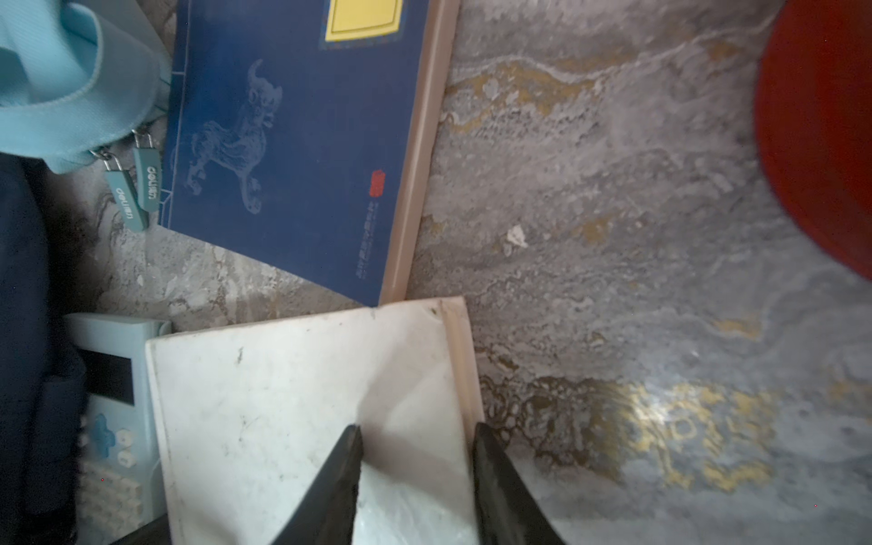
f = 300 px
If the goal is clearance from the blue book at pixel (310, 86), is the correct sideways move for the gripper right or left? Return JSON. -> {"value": "right"}
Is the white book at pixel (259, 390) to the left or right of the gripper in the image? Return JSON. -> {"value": "left"}
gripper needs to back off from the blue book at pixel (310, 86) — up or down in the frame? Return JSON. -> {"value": "down"}
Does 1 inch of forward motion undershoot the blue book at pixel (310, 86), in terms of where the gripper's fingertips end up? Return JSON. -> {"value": true}
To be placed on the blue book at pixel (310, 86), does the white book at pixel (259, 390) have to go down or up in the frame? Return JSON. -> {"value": "up"}
